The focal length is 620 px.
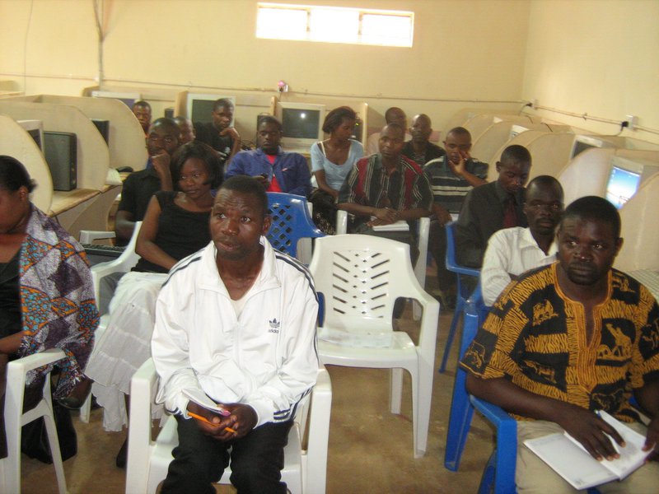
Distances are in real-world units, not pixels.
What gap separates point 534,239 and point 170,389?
144cm

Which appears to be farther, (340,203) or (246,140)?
(246,140)

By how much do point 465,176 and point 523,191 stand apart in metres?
1.08

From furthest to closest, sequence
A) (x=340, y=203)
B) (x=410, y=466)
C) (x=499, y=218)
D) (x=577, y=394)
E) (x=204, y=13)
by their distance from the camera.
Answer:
(x=204, y=13) → (x=340, y=203) → (x=499, y=218) → (x=410, y=466) → (x=577, y=394)

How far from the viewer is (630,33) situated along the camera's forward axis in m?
4.26

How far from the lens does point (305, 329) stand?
1577 millimetres

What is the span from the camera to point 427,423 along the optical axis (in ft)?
7.36

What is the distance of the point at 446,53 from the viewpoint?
670 centimetres

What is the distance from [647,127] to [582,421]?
3.22 m

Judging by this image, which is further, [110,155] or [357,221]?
[110,155]

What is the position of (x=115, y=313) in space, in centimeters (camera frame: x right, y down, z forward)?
(-69, 21, 202)

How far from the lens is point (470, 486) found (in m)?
2.10

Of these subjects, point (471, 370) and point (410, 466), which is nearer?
point (471, 370)

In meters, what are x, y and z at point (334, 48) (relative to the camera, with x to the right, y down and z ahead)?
(0.05, -2.12, 6.67)

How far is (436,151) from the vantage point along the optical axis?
4883mm

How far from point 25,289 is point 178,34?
18.0 ft

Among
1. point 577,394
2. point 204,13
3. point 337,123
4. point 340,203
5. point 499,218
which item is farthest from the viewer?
point 204,13

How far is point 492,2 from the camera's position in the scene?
655cm

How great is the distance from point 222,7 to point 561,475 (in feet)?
20.4

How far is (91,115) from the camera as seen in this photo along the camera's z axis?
4617mm

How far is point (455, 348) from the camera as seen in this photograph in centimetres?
328

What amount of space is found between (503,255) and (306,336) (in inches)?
40.0

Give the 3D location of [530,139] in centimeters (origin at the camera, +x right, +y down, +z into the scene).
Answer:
(138, -73, 427)
